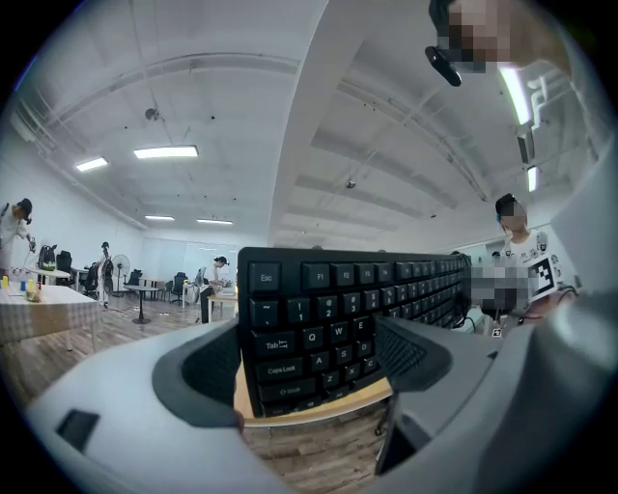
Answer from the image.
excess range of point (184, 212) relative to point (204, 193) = 0.81 m
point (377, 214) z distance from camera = 5.19 m
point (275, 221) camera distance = 2.45 m
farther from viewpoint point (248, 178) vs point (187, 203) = Point (187, 203)
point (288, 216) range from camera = 5.53 m
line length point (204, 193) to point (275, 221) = 3.36 m
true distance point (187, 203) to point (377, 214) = 7.04 m
